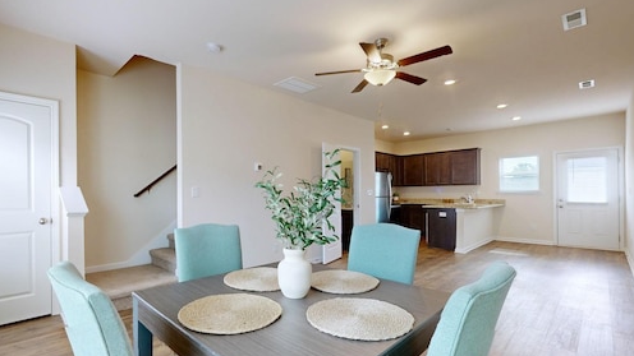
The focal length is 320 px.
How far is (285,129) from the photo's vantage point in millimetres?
4642

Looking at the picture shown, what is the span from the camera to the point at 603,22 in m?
3.01

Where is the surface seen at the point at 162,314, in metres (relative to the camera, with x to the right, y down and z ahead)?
(-0.60, 0.53, 1.15)

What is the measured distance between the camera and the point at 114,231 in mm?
3828

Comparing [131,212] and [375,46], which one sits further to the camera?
[131,212]

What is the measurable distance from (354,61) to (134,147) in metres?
2.99

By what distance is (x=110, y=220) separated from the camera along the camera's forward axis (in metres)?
3.81

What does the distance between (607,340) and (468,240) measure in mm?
3808

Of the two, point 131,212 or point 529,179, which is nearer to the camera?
point 131,212

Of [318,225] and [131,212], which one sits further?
[131,212]

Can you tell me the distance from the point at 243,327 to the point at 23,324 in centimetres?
274

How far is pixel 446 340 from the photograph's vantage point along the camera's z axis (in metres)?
0.79

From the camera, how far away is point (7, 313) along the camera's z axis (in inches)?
93.9

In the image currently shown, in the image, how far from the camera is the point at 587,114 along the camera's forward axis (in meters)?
6.45

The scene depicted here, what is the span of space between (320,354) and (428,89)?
172 inches

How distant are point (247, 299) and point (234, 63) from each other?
2836 millimetres

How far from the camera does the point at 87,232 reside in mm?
3608

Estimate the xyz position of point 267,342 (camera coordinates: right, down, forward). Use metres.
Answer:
(-0.16, 0.52, 0.97)

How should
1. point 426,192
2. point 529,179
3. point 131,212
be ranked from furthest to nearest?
point 426,192 → point 529,179 → point 131,212

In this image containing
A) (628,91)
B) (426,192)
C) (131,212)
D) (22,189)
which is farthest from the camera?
(426,192)

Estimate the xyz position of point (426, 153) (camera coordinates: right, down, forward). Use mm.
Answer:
(2687, -588, 8577)

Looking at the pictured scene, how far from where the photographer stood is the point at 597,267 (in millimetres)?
5207

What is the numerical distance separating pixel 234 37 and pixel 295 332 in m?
2.69
